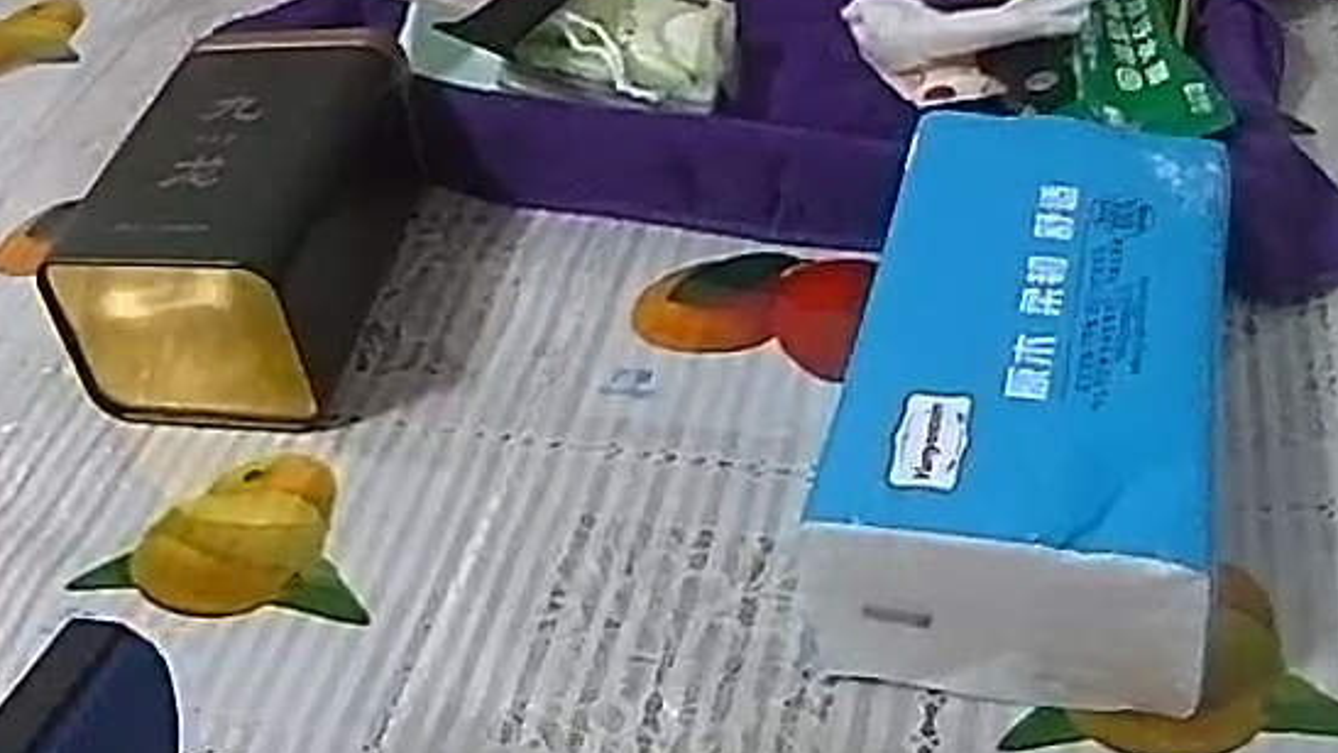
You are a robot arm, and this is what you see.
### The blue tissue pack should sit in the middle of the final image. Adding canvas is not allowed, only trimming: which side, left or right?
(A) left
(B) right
(A) left

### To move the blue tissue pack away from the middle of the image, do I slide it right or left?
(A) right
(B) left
(A) right

